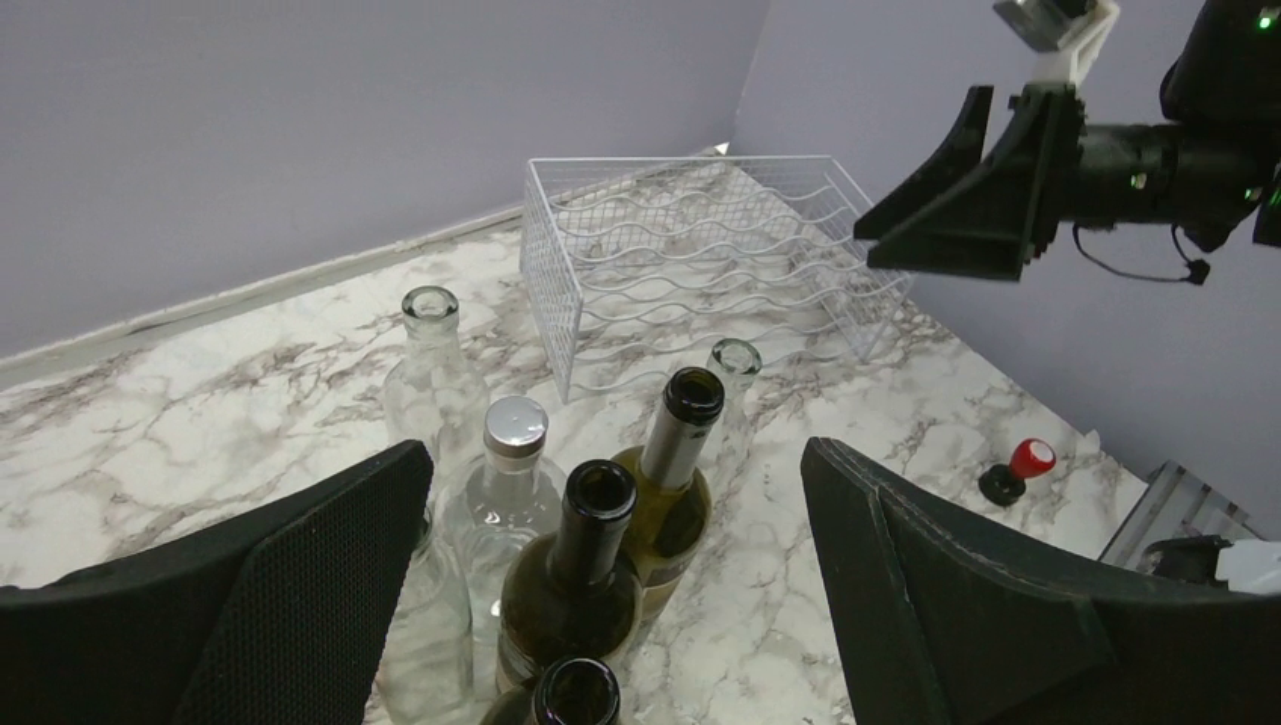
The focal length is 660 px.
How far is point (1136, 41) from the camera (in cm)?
62.7
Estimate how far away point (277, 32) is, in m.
0.53
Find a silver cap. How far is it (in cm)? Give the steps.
Position in the image: (518, 416)
Endpoints: (485, 426), (547, 426)
Apparent span = 547 − 485 = 62 px
True span ≈ 3.2 cm
Distance from the camera = focal length × true span ÷ apparent span = 660 × 3.2 ÷ 62 = 34.1 cm
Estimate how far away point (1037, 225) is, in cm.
36.1
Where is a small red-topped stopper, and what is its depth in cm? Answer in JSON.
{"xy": [1034, 459], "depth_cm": 62.8}
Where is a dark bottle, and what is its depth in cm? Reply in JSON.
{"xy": [571, 695], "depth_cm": 21.3}
